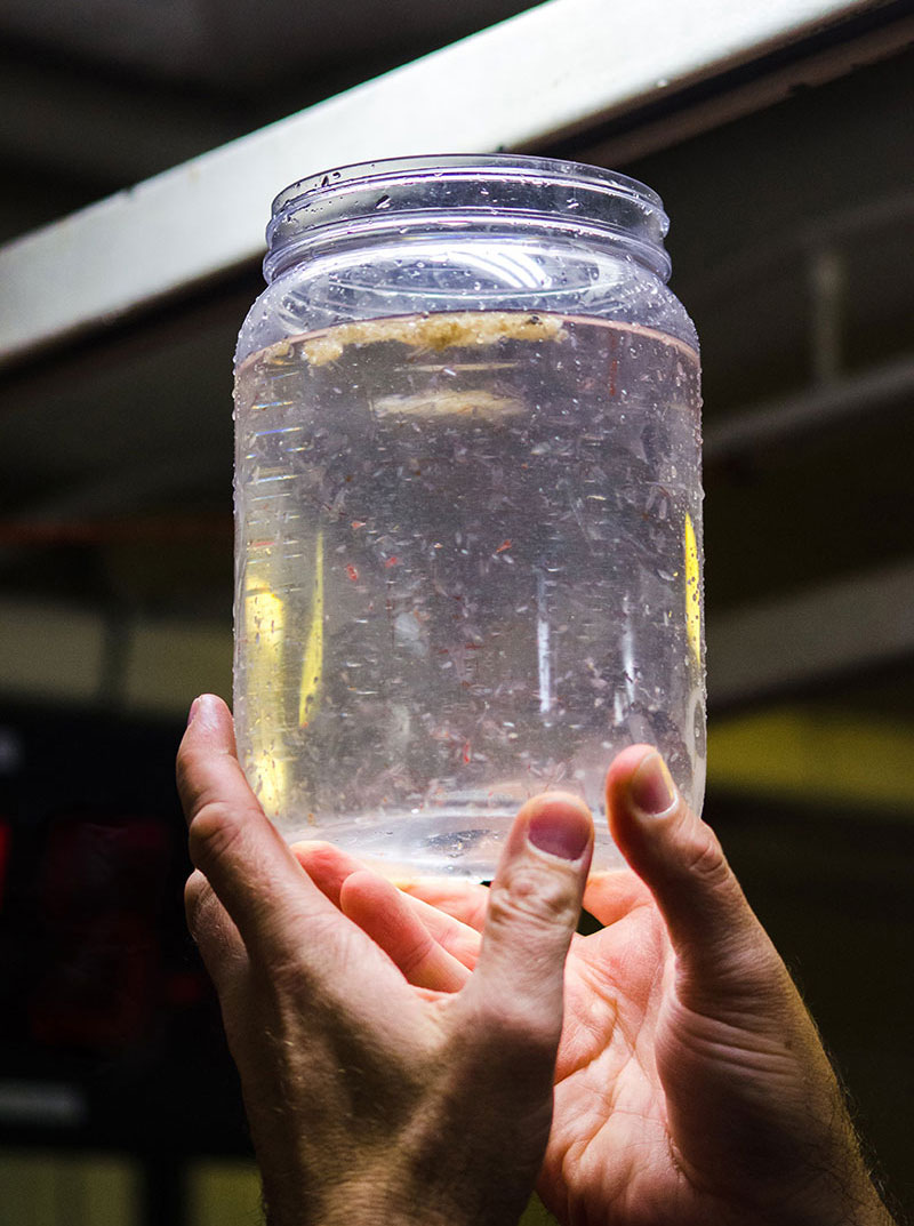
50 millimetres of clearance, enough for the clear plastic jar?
No
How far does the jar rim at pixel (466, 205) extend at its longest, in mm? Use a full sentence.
The object referred to as the jar rim at pixel (466, 205) is roughly 99 millimetres long.
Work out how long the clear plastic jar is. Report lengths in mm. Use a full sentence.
Lengthwise, the clear plastic jar comes in at around 171 millimetres.
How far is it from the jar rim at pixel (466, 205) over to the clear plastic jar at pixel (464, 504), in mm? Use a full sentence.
Going straight from the jar rim at pixel (466, 205) to the clear plastic jar at pixel (464, 504) covers 89 millimetres.
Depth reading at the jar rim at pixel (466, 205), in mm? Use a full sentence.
From the lens, the jar rim at pixel (466, 205) is about 545 millimetres away.
